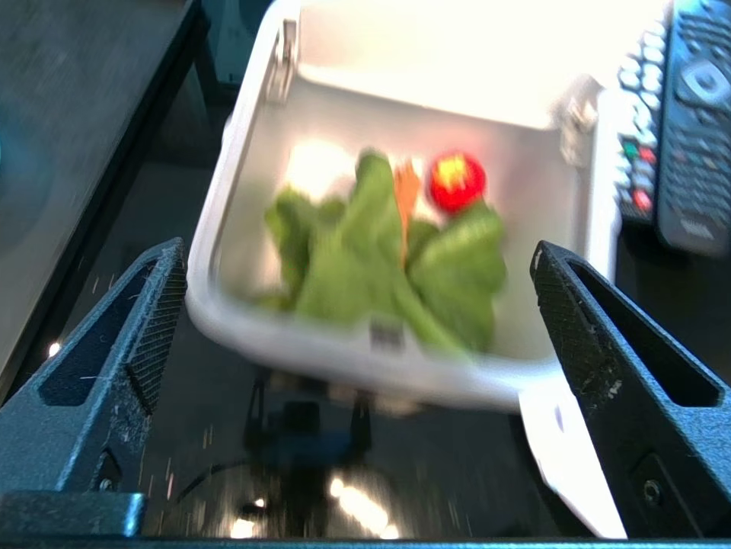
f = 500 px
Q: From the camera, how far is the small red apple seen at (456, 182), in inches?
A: I'd estimate 11.8 inches.
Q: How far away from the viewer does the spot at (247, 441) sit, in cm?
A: Somewhere near 26.9 centimetres.
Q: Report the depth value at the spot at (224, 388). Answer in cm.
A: Close to 27.6 centimetres.
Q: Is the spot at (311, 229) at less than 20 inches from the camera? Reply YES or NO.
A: YES
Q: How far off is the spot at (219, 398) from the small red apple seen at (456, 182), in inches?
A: Looks like 7.3 inches.
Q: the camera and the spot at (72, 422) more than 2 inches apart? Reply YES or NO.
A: YES
